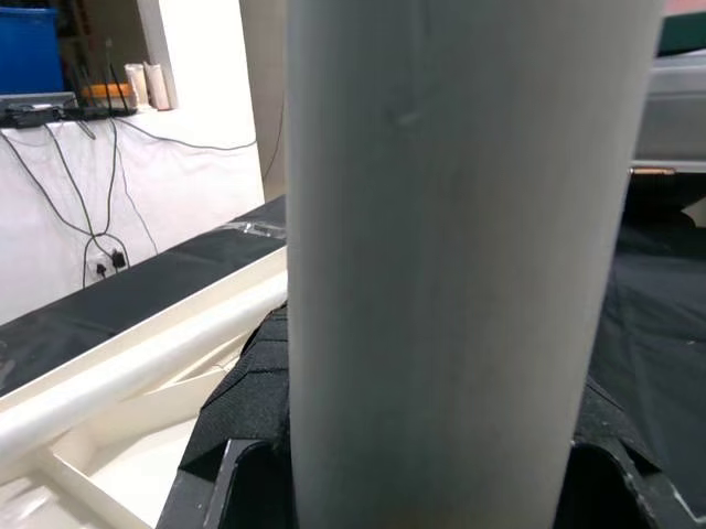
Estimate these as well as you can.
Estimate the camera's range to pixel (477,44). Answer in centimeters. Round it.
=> About 5 centimeters
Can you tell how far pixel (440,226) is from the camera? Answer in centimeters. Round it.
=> About 6 centimeters
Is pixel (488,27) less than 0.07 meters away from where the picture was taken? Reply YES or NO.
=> YES
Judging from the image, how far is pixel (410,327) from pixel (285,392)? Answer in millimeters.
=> About 24 millimeters
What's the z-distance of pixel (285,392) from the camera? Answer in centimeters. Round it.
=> About 7 centimeters
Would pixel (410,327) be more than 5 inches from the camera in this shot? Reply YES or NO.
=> NO
